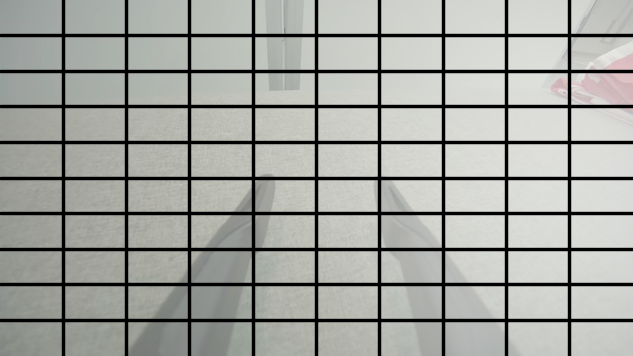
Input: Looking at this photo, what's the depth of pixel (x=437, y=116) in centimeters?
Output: 23.2
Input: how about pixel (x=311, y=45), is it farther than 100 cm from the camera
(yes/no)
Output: No
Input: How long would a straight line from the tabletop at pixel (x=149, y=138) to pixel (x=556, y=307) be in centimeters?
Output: 24.2
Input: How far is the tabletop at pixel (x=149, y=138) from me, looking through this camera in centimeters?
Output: 16.4
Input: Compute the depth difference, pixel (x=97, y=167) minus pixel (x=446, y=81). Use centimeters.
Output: -58.4
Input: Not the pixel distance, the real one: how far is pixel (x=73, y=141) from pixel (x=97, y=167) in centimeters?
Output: 4.8
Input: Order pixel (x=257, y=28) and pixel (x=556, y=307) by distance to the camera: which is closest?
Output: pixel (x=556, y=307)
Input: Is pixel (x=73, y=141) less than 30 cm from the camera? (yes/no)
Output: Yes
